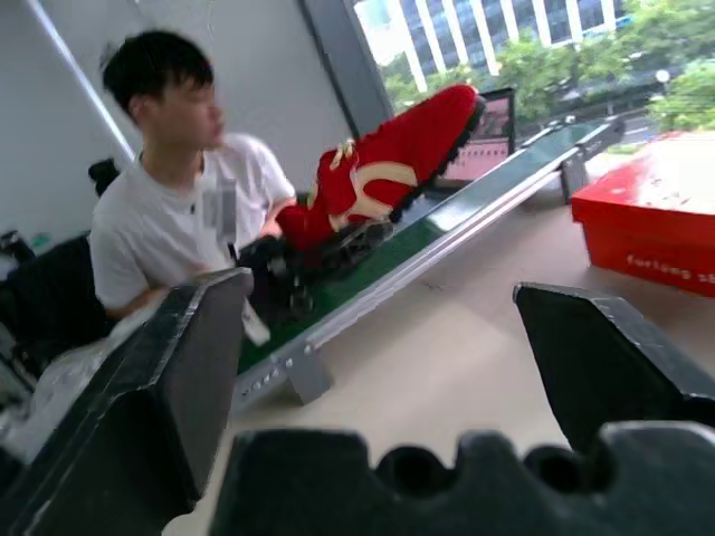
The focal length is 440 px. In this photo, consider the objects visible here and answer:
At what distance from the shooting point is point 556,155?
0.46 metres

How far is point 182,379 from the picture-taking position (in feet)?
0.21

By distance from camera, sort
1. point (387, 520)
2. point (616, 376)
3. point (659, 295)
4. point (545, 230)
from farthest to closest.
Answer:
point (545, 230) → point (659, 295) → point (616, 376) → point (387, 520)

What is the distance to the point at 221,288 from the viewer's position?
8.7 centimetres

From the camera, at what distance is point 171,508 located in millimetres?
68

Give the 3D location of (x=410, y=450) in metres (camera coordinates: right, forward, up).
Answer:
(0.007, 0.056, -0.023)

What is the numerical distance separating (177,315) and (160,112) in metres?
0.92

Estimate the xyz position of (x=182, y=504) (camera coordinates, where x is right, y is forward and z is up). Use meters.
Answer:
(-0.027, 0.070, -0.038)

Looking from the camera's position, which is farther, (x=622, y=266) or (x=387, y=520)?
(x=622, y=266)

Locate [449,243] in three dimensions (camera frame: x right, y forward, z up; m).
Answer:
(0.091, 0.416, 0.022)

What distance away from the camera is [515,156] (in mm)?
493

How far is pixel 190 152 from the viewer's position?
90.0cm

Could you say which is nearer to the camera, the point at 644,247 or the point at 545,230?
the point at 644,247

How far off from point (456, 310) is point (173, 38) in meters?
0.77

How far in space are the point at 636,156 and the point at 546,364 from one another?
15.61 inches

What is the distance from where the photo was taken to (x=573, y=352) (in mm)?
80

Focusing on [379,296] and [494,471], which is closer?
[494,471]

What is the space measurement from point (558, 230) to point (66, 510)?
527 millimetres

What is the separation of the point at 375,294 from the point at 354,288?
0.02 metres

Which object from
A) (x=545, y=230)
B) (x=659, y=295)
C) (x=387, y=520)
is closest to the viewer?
(x=387, y=520)

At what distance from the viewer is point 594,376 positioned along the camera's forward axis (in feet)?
0.24

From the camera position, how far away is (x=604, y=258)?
402 millimetres

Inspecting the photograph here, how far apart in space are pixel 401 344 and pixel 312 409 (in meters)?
0.11
